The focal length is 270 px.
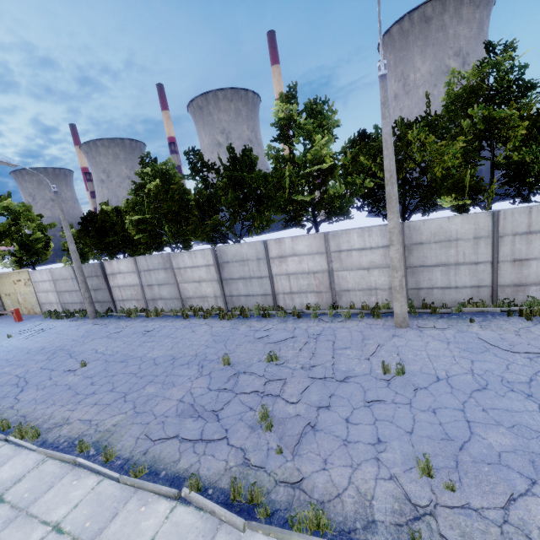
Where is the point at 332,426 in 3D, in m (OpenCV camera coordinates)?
(1.40, 3.53, 6.09)

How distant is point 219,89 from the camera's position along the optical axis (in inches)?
3147

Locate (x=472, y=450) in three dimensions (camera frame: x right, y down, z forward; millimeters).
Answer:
(3752, 3346, 4992)

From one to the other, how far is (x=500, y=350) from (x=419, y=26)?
81.5m

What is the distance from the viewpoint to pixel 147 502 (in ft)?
16.6

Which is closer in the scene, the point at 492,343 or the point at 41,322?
the point at 492,343

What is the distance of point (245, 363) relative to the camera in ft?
30.9

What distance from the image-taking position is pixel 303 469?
5184 mm

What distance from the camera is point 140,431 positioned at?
6.94 metres

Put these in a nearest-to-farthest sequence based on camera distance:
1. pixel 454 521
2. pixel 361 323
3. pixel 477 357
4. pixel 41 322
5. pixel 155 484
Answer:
pixel 454 521 → pixel 155 484 → pixel 477 357 → pixel 361 323 → pixel 41 322

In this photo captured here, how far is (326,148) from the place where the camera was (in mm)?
13953

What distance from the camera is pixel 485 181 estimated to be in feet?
190

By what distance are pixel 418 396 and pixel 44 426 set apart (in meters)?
10.3

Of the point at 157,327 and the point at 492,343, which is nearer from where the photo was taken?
the point at 492,343

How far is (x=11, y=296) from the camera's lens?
2388 cm

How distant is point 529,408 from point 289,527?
547cm

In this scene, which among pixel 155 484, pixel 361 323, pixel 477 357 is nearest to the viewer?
pixel 155 484

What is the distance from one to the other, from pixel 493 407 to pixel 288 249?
9055mm

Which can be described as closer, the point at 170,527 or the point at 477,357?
the point at 170,527

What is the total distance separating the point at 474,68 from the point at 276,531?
55.3 feet

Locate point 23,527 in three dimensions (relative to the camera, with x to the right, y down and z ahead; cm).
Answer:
(-453, 473, 496)

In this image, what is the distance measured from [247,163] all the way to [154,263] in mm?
8179

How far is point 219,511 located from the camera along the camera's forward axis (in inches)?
178
